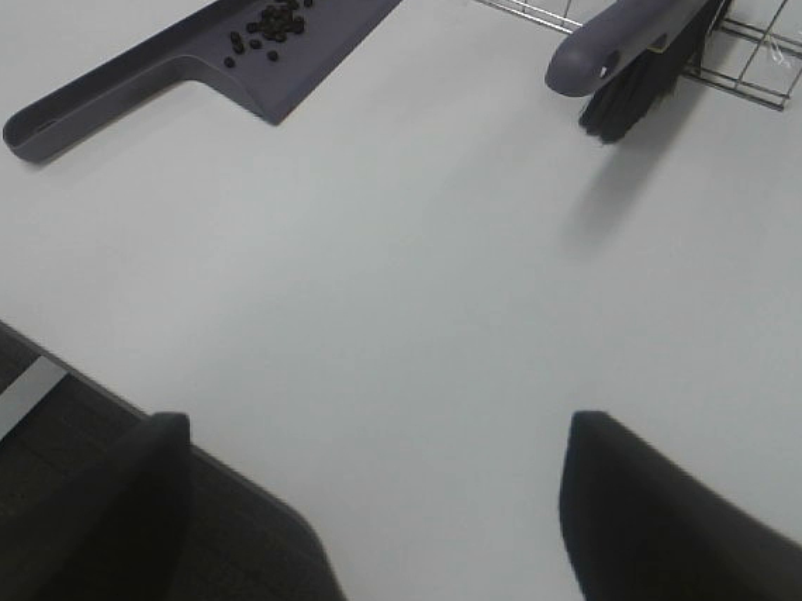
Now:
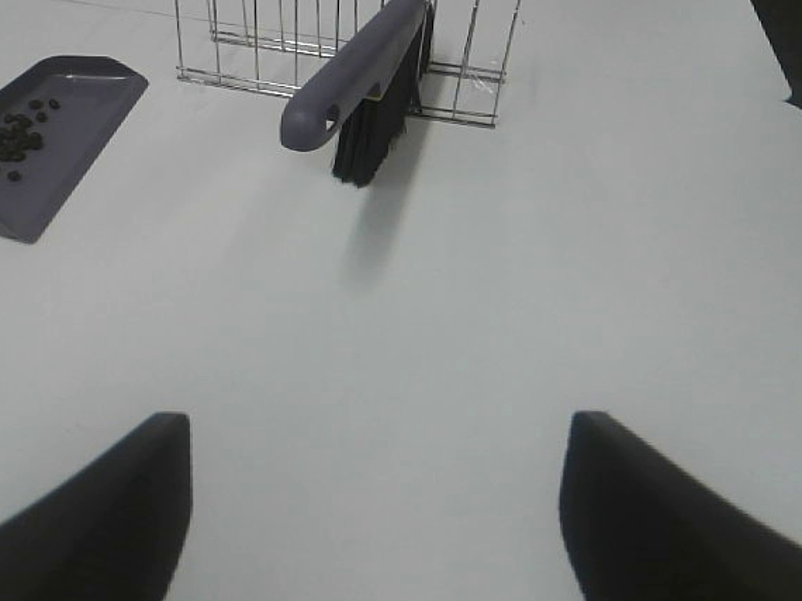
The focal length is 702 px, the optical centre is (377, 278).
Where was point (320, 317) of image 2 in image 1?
[529, 270]
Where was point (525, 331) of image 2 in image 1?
[756, 350]
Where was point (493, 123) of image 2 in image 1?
[782, 104]
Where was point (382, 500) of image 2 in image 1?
[548, 477]
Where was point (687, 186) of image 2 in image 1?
out of view
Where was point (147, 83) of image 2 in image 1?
out of view
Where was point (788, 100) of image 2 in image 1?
out of view
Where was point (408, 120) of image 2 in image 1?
[681, 80]
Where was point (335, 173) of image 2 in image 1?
[582, 122]
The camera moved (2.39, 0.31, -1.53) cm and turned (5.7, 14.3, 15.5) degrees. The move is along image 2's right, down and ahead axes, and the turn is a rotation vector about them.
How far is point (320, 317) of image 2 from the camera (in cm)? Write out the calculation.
In image 1: (529, 270)
Lens distortion: small
Corrected for the turn = (529, 270) rotated by (-5.7, -14.3, -15.5) degrees = (355, 323)
Disparity in x = 355 - 320 = 35 px
Pixels from centre = 355 - 377 = -22 px
Depth = (focal length * move right - pixels from centre * move ahead) / disparity = (702 * 2.39 - (-22) * (-1.53)) / 35 = (1677.78 - 33.66) / 35 = 1644.12 / 35 = 47.0 cm
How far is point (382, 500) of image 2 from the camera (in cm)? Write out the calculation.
In image 1: (548, 477)
Lens distortion: small
Corrected for the turn = (548, 477) rotated by (-5.7, -14.3, -15.5) degrees = (429, 515)
Disparity in x = 429 - 382 = 47 px
Pixels from centre = 429 - 377 = 52 px
Depth = (focal length * move right - pixels from centre * move ahead) / disparity = (702 * 2.39 - 52 * (-1.53)) / 47 = (1677.78 - (-79.56)) / 47 = 1757.34 / 47 = 37.4 cm
